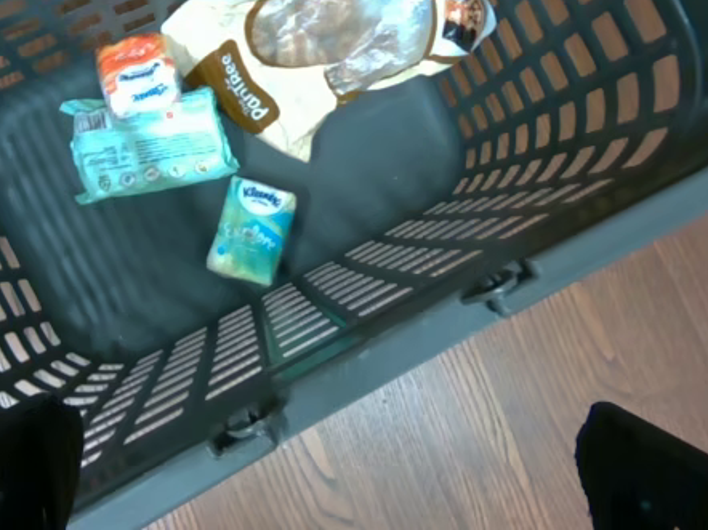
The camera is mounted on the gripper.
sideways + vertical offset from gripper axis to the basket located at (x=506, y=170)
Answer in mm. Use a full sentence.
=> To line the gripper up with the basket located at (x=506, y=170) in its own frame, it should move 129 mm right and 42 mm down.
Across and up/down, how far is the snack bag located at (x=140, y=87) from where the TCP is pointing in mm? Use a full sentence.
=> Before approaching the snack bag located at (x=140, y=87), the arm must first move 125 mm left and 11 mm up.
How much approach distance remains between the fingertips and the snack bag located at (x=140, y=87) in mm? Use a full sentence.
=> The forward offset of the snack bag located at (x=140, y=87) from the gripper's fingertips along the approach axis is 297 mm.
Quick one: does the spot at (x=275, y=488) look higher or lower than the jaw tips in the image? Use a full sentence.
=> In the image, the spot at (x=275, y=488) appears lower than the jaw tips.
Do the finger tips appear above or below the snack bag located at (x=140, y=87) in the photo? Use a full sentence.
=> In the photo, the finger tips are below the snack bag located at (x=140, y=87).
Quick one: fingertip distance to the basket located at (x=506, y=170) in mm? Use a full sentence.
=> The gap between the jaw tips and the basket is about 311 mm.
